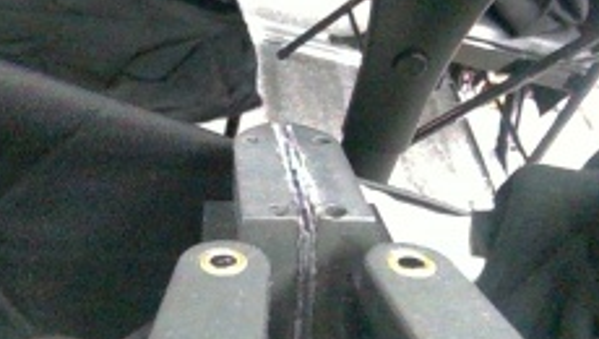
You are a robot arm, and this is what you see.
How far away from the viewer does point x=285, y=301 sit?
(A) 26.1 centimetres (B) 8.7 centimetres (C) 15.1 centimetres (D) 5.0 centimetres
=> (B)
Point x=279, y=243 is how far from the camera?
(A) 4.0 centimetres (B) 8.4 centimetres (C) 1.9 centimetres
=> (B)
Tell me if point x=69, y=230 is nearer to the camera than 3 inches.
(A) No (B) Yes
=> (A)
